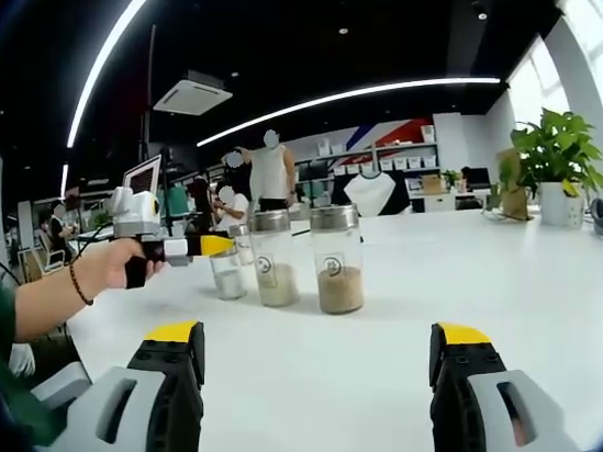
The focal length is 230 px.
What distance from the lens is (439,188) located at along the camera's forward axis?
2.60m

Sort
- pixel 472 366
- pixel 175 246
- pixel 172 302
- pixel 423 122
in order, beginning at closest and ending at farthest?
1. pixel 472 366
2. pixel 175 246
3. pixel 172 302
4. pixel 423 122

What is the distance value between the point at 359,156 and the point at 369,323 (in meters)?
4.96

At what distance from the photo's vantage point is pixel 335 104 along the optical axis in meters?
4.17

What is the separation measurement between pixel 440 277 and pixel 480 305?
10.4 cm

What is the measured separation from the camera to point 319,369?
0.16 meters

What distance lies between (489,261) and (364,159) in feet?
15.73

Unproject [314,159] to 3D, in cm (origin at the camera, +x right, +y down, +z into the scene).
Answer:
(28.5, -148.8, 509.6)

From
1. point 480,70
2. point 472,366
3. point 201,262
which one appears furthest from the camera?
point 480,70

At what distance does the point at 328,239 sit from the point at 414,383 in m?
0.16

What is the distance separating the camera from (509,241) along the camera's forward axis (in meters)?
0.36

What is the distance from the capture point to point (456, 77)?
2.57 meters

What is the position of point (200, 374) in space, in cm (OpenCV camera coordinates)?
(-5.0, 7.1, 8.8)

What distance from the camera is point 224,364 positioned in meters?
0.18

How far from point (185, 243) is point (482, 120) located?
5459 mm

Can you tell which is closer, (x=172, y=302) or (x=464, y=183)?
(x=172, y=302)

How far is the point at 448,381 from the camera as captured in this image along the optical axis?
0.06 metres

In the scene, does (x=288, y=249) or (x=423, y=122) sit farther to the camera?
(x=423, y=122)

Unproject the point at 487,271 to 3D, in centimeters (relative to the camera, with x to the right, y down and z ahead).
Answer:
(27.9, 7.1, 26.8)

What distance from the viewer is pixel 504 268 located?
0.26 m

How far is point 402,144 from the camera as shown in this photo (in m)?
4.28

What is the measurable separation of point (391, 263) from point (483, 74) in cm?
410.0

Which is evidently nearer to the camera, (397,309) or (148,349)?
(148,349)
